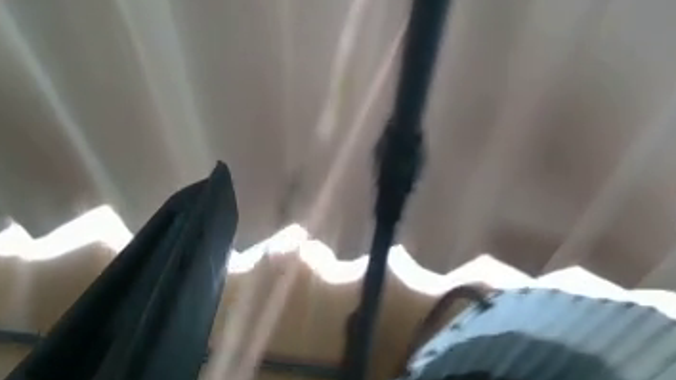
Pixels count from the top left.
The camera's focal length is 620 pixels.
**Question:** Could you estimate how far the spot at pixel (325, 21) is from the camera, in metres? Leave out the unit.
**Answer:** 0.688

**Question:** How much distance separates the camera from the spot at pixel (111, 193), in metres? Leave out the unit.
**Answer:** 0.961

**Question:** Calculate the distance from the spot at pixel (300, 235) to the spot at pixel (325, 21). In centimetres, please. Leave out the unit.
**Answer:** 49.1

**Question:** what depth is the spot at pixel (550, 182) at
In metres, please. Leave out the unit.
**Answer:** 0.953

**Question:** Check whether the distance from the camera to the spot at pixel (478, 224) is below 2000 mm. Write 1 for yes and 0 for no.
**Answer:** 1

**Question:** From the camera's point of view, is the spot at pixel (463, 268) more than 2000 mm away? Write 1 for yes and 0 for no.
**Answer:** 0

